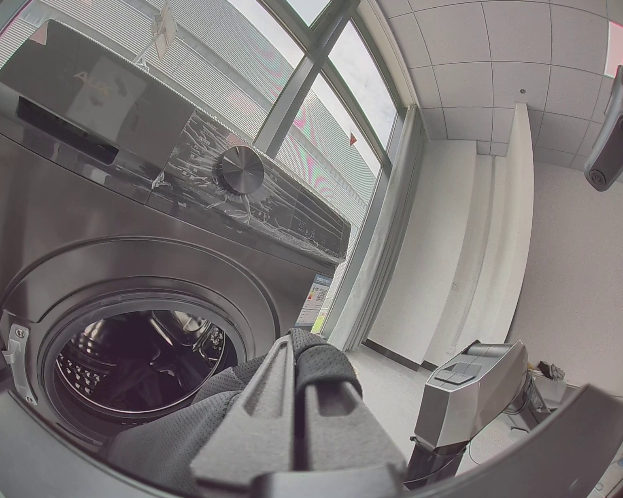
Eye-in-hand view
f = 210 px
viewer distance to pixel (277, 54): 963 mm
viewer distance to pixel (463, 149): 2212 mm
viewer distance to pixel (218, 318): 274 mm
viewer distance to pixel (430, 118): 2134 mm
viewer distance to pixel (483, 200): 2167 mm
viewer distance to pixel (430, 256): 2259 mm
